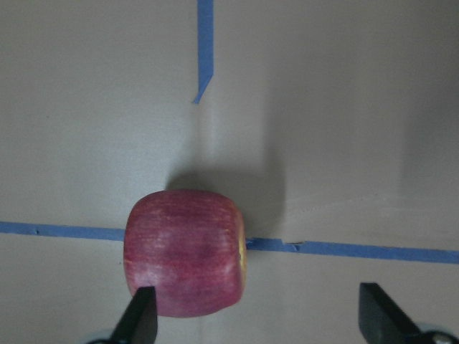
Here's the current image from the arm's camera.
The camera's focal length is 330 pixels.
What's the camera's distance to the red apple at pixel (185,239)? around 17.4 cm
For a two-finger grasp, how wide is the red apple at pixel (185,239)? around 6.6 cm
